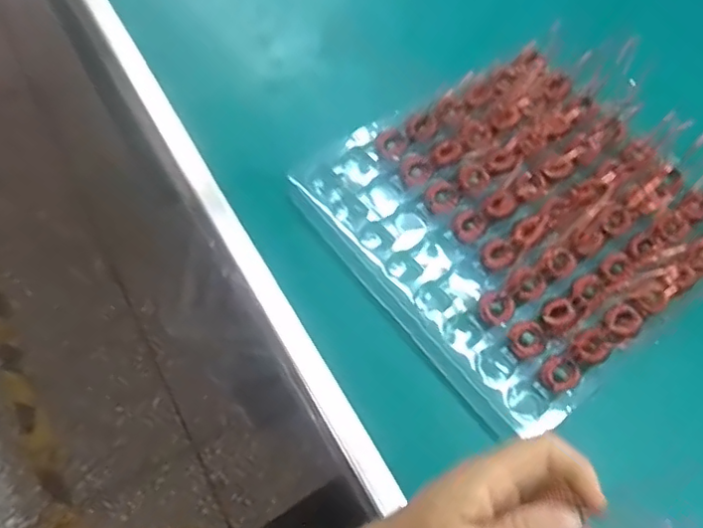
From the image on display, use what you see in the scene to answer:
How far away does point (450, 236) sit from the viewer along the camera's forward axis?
1.547ft

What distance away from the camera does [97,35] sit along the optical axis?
2.004 feet

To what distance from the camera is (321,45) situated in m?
0.608

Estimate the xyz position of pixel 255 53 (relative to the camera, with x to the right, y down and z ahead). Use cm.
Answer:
(-8.5, -19.5, 60.0)

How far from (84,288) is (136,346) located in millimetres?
171

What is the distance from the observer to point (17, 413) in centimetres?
114.0

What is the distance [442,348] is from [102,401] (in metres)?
0.906

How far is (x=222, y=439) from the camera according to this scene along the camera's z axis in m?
1.106

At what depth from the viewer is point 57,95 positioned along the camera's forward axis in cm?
163.2

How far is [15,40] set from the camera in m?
1.598

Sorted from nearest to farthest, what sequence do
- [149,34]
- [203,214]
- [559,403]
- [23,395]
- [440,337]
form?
1. [559,403]
2. [440,337]
3. [203,214]
4. [149,34]
5. [23,395]

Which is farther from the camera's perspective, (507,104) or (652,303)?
(507,104)

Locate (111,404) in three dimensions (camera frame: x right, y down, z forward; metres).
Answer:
(-0.435, 0.262, 1.147)

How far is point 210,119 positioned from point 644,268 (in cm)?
38.8

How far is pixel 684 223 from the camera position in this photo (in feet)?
1.532

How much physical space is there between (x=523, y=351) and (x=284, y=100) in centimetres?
31.7

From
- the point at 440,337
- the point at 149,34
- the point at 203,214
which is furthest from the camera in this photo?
the point at 149,34

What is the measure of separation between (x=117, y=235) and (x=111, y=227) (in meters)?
0.023

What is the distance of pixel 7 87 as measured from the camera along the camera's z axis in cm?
160.2

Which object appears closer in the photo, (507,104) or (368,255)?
(368,255)

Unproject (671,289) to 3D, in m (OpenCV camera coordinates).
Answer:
(0.245, 0.019, 0.430)

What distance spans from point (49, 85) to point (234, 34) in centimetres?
120.4
